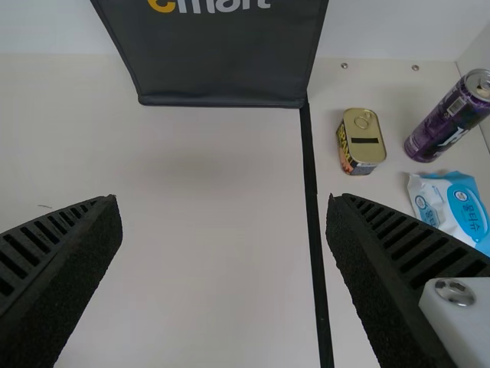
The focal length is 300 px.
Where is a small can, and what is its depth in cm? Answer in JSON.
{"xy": [361, 141], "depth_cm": 46.0}
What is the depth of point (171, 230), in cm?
44.5
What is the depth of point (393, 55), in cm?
59.1
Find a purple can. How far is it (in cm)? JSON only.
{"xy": [451, 116], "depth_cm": 40.2}
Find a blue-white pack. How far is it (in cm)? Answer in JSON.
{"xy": [452, 205], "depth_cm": 40.8}
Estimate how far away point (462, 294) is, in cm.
6.2
